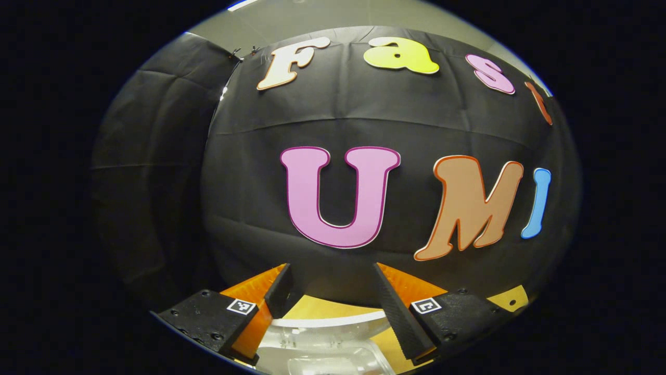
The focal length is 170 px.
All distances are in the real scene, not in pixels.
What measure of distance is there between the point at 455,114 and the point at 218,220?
89.2 cm

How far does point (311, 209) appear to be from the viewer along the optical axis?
1.436 ft

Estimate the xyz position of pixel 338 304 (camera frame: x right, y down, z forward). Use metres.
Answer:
(0.022, 0.505, 0.490)

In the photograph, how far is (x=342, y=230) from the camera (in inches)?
16.32

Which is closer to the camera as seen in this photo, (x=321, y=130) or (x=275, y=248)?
(x=321, y=130)

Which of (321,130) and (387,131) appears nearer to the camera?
(387,131)

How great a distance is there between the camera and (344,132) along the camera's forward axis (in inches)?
14.83

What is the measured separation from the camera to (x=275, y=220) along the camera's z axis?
19.02 inches

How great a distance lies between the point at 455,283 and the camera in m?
0.33

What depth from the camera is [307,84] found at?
1.313ft

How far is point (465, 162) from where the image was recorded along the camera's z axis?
0.847ft

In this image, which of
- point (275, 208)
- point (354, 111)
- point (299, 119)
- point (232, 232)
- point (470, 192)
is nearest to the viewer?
point (470, 192)

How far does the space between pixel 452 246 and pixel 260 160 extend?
2.048 ft

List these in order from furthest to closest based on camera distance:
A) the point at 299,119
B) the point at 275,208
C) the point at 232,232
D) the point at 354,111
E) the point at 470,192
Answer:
1. the point at 232,232
2. the point at 275,208
3. the point at 299,119
4. the point at 354,111
5. the point at 470,192

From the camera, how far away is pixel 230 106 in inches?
20.02

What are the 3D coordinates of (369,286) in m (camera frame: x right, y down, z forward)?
(0.112, 0.342, 0.422)

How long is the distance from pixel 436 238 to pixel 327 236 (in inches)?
11.35

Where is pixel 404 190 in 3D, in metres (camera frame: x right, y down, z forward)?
(0.161, 0.003, 0.348)

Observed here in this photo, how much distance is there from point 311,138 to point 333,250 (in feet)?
1.16

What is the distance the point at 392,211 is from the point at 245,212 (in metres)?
0.47

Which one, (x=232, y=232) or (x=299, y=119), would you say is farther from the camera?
(x=232, y=232)

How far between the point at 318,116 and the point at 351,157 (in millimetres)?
156

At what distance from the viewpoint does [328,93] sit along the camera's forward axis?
38.1cm
